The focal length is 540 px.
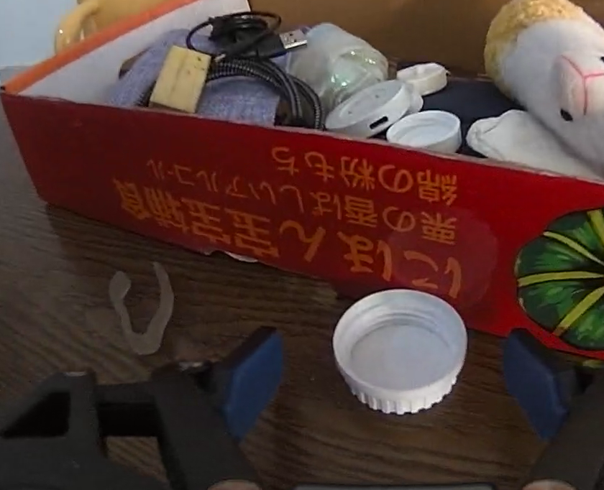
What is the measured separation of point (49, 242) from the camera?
0.254 metres

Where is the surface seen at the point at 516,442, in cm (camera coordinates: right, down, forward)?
(6.1, 6.0, 14.1)

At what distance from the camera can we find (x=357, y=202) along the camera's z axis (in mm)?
160

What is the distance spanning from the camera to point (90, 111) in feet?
0.649

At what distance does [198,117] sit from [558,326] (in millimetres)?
133

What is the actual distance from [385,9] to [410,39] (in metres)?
0.028

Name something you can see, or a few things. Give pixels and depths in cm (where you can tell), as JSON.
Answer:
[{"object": "red cardboard box", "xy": [322, 190], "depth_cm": 16.4}, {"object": "plush sheep", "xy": [588, 89], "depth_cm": 16.8}, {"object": "white bottle cap", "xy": [401, 358], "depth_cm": 15.5}, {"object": "black cable", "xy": [257, 53]}, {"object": "clear plastic clip", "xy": [144, 341]}]

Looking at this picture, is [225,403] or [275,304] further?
[275,304]

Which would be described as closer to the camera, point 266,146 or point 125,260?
point 266,146

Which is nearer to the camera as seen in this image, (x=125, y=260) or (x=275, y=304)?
(x=275, y=304)

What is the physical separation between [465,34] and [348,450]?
0.284 m

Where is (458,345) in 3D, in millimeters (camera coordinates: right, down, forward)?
(45, 30, 151)

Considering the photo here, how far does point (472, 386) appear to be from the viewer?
159 millimetres

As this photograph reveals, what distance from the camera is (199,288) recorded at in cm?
21.3

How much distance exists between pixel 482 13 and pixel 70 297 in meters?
0.293

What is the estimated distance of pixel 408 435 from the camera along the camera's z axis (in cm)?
15.1

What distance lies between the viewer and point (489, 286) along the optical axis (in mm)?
157

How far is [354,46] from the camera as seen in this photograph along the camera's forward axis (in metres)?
0.252
